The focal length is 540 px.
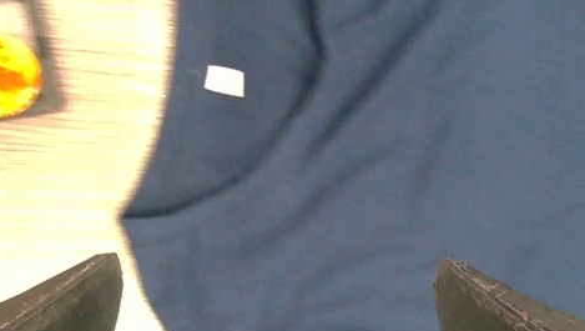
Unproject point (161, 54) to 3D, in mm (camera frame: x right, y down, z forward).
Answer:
(-75, -63, 312)

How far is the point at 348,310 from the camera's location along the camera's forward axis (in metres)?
0.340

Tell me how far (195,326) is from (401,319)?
13.3cm

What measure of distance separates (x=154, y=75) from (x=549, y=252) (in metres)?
0.284

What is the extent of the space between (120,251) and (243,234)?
0.073 m

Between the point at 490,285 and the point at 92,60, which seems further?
the point at 92,60

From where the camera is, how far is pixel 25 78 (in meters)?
0.284

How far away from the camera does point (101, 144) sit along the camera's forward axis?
1.007 ft

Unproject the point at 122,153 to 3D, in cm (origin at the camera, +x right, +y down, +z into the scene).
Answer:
(-9.8, -0.7, 30.9)

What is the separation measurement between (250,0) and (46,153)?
145 mm

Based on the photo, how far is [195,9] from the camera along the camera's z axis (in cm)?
31.5

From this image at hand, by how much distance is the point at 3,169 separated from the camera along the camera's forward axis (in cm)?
29.6

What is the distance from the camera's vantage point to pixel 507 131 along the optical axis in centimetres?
35.8

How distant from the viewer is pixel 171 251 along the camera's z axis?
0.314 meters

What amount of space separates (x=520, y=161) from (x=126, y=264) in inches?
10.27

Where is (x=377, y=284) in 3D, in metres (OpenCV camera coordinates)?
(0.054, 0.076, 0.343)

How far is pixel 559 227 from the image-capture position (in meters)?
0.368

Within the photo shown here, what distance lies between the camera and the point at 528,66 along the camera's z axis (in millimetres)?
359

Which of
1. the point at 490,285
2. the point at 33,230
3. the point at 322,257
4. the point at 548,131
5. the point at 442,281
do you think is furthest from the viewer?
the point at 548,131

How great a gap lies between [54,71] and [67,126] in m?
0.031

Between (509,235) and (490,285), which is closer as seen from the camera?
(490,285)

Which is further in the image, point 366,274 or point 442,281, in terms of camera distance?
point 366,274

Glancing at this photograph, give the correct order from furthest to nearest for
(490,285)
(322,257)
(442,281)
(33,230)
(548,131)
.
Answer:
1. (548,131)
2. (322,257)
3. (33,230)
4. (442,281)
5. (490,285)
